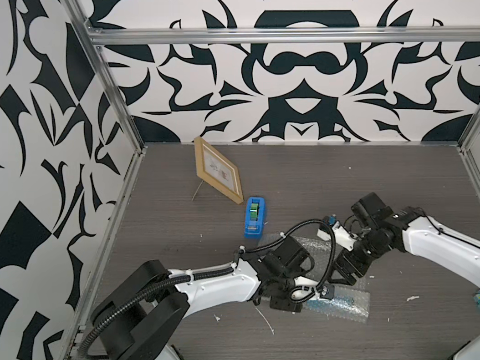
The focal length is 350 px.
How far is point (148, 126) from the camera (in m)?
1.207
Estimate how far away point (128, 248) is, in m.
0.982
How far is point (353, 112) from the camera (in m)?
1.183
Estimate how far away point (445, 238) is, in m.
0.567
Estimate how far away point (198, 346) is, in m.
0.815
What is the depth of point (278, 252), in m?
0.706
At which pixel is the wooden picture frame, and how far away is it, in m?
(214, 168), 1.022 m
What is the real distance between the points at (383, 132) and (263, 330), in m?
0.778
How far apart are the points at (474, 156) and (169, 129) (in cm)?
110.4
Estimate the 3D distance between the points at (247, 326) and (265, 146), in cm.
63.6
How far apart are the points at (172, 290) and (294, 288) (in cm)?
33.1
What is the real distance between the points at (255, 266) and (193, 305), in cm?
17.8
